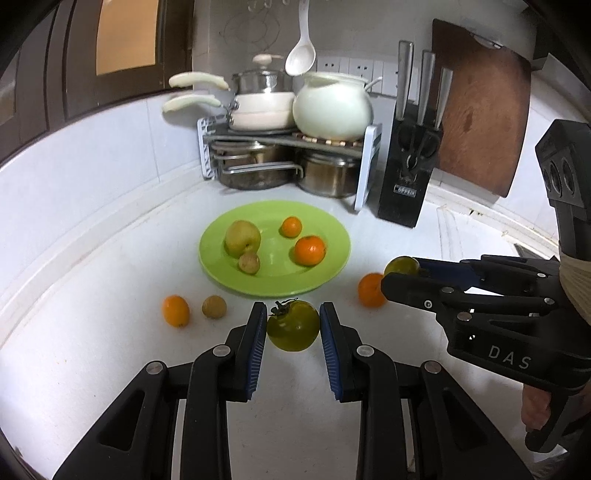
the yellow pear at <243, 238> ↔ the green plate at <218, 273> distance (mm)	55
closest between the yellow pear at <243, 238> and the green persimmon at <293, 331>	green persimmon
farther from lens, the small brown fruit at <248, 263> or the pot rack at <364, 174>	pot rack
